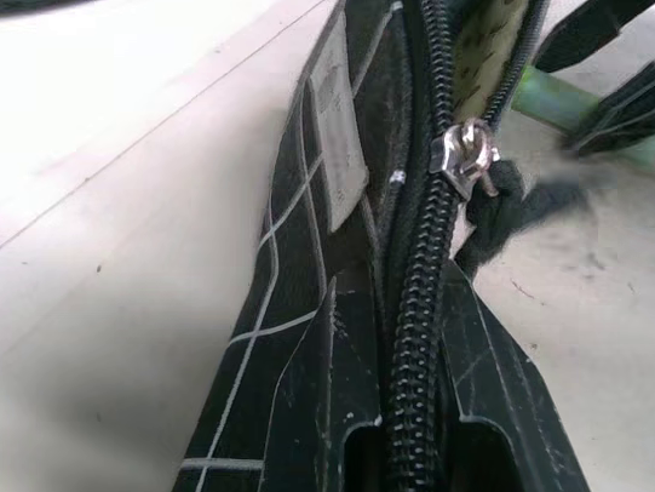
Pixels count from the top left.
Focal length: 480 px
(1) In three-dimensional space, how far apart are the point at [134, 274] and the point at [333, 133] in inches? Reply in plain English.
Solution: Measured in 3D, the distance from the point at [134, 274] to the point at [333, 133] is 4.1 inches.
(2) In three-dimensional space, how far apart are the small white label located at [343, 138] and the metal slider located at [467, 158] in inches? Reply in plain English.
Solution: Measured in 3D, the distance from the small white label located at [343, 138] to the metal slider located at [467, 158] is 1.7 inches.
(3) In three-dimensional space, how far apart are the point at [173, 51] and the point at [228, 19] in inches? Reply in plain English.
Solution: Measured in 3D, the distance from the point at [173, 51] to the point at [228, 19] is 1.7 inches.
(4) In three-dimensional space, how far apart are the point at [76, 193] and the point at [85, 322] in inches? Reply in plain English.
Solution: Measured in 3D, the distance from the point at [76, 193] to the point at [85, 322] is 2.5 inches.
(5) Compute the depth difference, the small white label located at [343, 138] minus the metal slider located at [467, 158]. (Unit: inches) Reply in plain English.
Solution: The front-to-back separation from the metal slider located at [467, 158] back to the small white label located at [343, 138] is 1.5 inches.
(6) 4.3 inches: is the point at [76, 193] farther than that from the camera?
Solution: yep
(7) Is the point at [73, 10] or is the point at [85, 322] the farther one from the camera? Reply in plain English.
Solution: When the point at [73, 10] and the point at [85, 322] are compared by camera distance, the farther is the point at [73, 10].
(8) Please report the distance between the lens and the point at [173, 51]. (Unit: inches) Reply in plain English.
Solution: The point at [173, 51] is at a depth of 10.6 inches.
